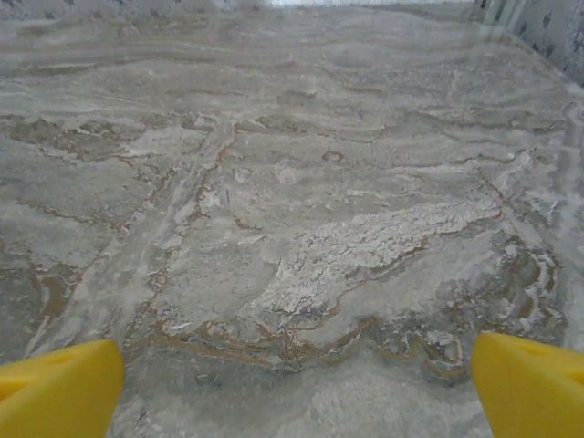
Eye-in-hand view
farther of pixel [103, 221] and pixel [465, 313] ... pixel [103, 221]
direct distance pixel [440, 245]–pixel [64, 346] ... 191 mm
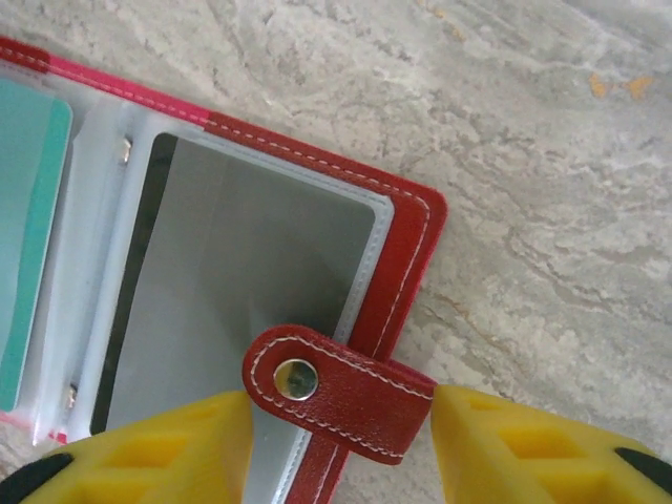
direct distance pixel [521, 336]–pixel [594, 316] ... 16 mm
